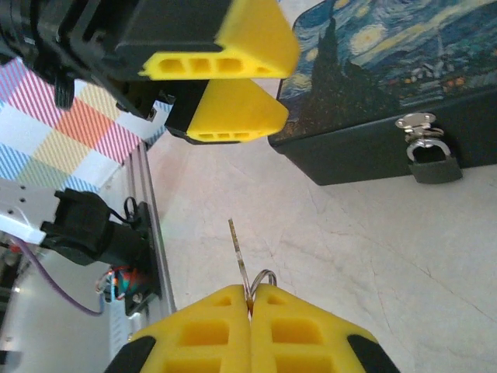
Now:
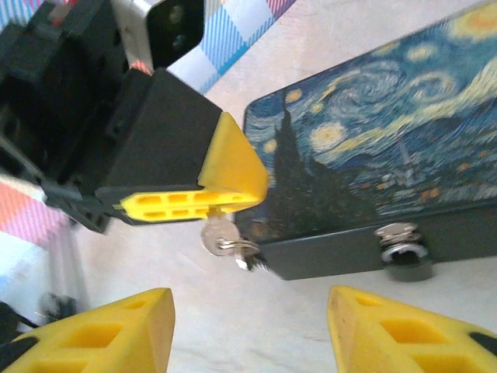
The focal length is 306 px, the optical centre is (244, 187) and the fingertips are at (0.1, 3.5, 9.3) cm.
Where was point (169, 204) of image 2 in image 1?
[193, 74]
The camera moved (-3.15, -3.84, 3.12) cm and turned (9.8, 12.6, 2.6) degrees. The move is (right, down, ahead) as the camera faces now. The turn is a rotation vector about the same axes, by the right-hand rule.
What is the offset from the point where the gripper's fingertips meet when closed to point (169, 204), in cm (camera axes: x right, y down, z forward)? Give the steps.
Match in image 1: (193, 74)
Lens distortion: small
Without the rotation = (193, 74) rotated by (-9.8, -12.6, -2.6) degrees = (120, 129)
Parallax in y = 129 − 204 = -75 px
Pixels from centre = 129 − 187 = -58 px
Depth = (focal length × move down − pixels from centre × move ahead) ÷ parallax = (306 × (-3.84) − (-58) × 3.12) ÷ (-75) = (-1175.04 − (-180.96)) ÷ (-75) = -994.08 ÷ (-75) = 13.3 cm
Right of the camera = (x − centre x) × depth ÷ focal length = (169 − 244) × 13.3 ÷ 306 = -3.3 cm
Down from the camera = (y − centre y) × depth ÷ focal length = (204 − 187) × 13.3 ÷ 306 = 0.7 cm
From the fingertips = (right, down, depth) − fingertips = (-3.3, 0.7, 13.3) − (0.1, 3.5, 9.3) = (-3.4, -2.8, 4.0) cm
Between the fingers? no
